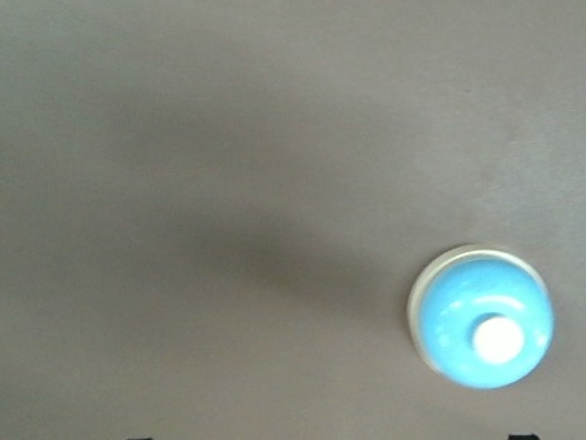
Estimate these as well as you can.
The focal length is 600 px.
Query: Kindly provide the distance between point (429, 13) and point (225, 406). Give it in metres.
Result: About 0.209 m.
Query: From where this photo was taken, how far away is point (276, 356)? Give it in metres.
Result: About 0.289 m.
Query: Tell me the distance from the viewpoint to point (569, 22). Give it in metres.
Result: About 0.254 m.
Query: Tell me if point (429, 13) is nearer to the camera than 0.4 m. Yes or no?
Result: Yes.
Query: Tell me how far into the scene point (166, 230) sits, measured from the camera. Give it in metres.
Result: About 0.288 m.
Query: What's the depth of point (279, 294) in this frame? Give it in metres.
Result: About 0.285 m.
